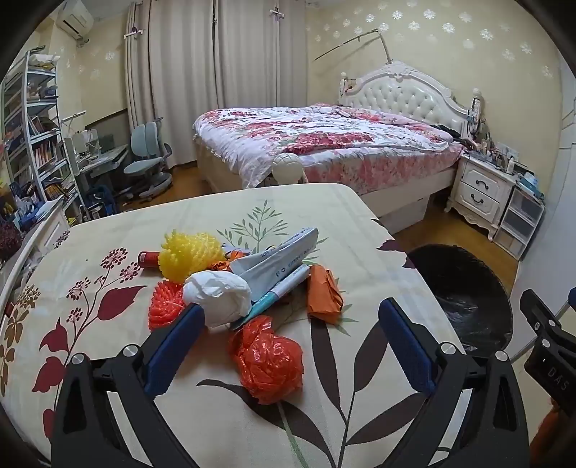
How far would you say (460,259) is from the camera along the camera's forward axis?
0.376 meters

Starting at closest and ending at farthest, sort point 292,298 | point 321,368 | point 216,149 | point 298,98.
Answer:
point 321,368
point 292,298
point 216,149
point 298,98

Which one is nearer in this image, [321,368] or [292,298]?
[321,368]

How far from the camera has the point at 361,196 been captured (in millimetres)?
906

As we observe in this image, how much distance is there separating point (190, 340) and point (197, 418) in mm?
100

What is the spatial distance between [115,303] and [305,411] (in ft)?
0.829

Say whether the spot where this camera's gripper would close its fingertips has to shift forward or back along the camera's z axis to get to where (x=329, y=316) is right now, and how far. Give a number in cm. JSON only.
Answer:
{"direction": "forward", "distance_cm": 6.6}

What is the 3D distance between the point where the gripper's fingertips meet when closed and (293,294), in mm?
102

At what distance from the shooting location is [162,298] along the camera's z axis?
0.170 m

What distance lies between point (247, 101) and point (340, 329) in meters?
3.064

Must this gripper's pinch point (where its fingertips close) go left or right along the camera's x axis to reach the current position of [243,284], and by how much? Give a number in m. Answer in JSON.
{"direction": "left", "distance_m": 0.036}

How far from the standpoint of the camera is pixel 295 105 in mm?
2834

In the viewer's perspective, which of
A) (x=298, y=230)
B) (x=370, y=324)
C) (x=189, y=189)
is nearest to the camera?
(x=370, y=324)

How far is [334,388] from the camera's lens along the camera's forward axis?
0.150 meters

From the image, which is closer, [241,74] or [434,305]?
[434,305]

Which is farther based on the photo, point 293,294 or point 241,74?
point 241,74

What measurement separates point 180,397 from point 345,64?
3431 mm

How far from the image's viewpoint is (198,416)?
126 mm

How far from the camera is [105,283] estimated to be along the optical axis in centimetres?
23.5

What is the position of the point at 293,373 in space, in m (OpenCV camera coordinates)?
(0.003, 0.089, 0.132)

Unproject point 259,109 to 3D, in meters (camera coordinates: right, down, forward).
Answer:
(-0.309, -1.380, 1.990)

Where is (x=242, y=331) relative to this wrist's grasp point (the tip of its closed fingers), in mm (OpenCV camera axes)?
(-37, 36, 30)

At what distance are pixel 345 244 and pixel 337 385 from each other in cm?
18.8

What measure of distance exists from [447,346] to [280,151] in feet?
2.288

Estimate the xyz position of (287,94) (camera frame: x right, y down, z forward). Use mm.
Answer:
(-28, -2135, 2679)

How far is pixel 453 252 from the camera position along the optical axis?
0.384 m

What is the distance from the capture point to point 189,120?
7.380 ft
